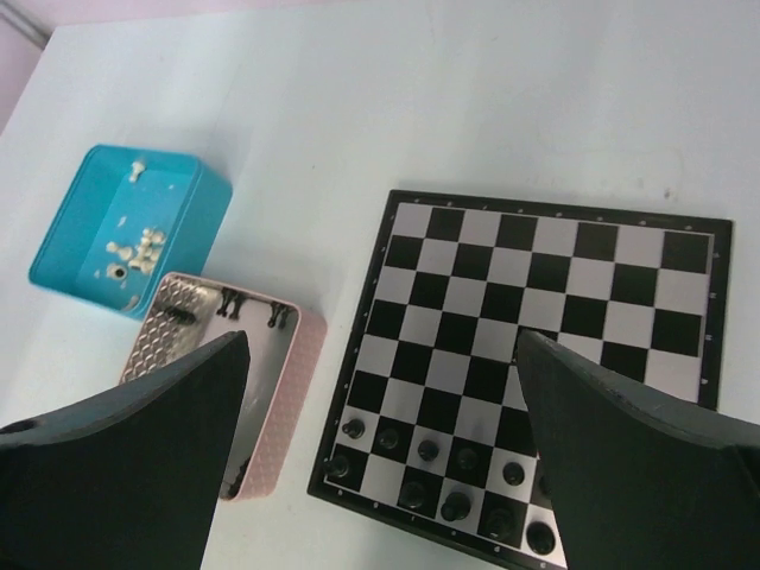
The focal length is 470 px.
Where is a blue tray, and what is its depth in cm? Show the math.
Position in the image: (170, 190)
Opposite edges: (101, 304), (163, 152)
Size in pixels = √((163 − 101)² + (304 − 152)²) = 164 px
Physical size ≈ 19.2 cm
Depth = focal length × physical size / size in pixels = 470 × 19.2 / 164 = 55.0 cm
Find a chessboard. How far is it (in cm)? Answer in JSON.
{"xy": [429, 451], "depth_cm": 35.4}
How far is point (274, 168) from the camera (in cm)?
51.7
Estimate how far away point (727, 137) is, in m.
0.367
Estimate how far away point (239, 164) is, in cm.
53.7
